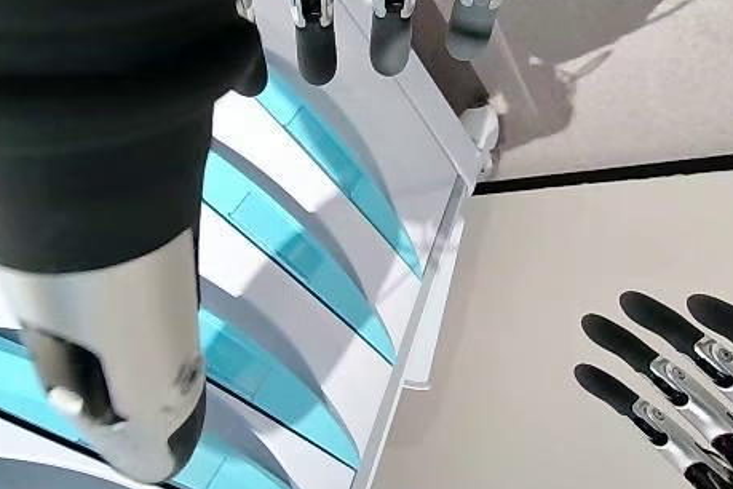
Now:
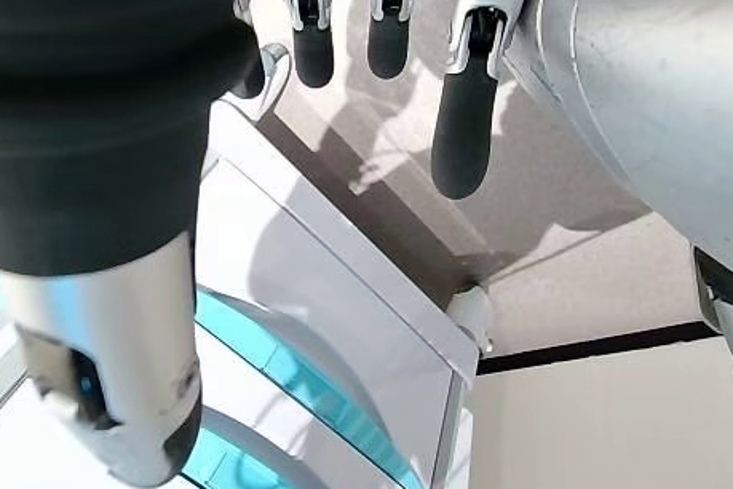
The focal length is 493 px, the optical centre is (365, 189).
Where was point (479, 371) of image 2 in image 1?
[476, 190]
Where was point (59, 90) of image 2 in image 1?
on the gripper
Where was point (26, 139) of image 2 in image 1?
on the gripper
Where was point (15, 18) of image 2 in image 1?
on the gripper
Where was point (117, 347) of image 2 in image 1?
on the gripper
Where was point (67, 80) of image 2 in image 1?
on the gripper
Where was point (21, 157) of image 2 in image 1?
on the gripper
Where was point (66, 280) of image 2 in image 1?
on the gripper
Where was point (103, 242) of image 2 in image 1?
on the gripper
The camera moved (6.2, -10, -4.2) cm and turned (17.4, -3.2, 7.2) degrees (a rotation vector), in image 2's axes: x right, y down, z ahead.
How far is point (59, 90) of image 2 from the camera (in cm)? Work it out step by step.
Same point in image 1: it moves with the camera, so can't triangulate
Depth ≈ 4.6 cm
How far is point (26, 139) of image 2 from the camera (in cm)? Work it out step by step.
Same point in image 1: it moves with the camera, so can't triangulate
Depth ≈ 4.6 cm
